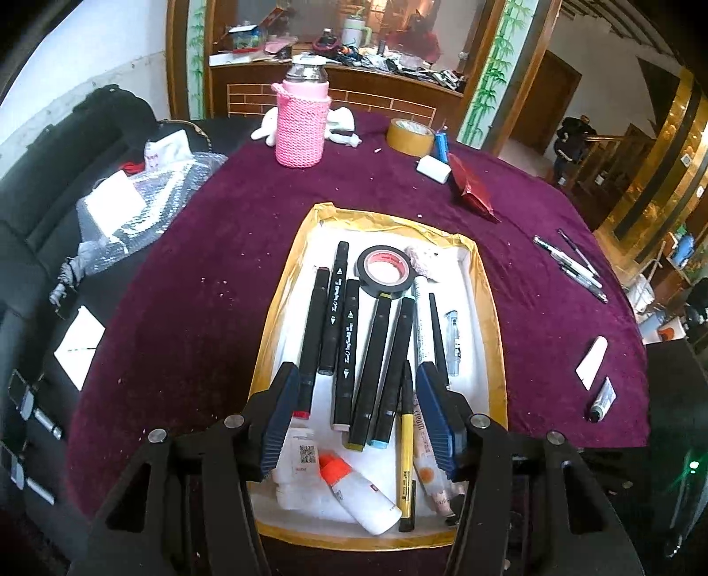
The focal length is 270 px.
Operator: How far is the black tape roll at x=383, y=270 from where the picture was taken (inches)?
Robot: Maybe 11.1 in.
Operator: The surface at x=262, y=283 is how far from the camera (inches)?
Robot: It's 10.2 in away.
Operator: Looking at this photo, is the gold-rimmed white tray at x=493, y=328 farther from the camera than the white eraser at x=432, y=167? Return a boolean.
Robot: false
Operator: Measure the orange cap at x=336, y=469 to the pink knitted bottle at x=302, y=120, straight line. I need it in inches.
Robot: Looks like 16.0 in.
Operator: Estimate how far from the lens the red packet at x=471, y=186 is. I need it in inches.
Robot: It's about 15.6 in away.
Operator: Please report the distance between the lens and the yellow pen at x=407, y=448. I need it in inches.
Robot: I'd estimate 6.9 in.
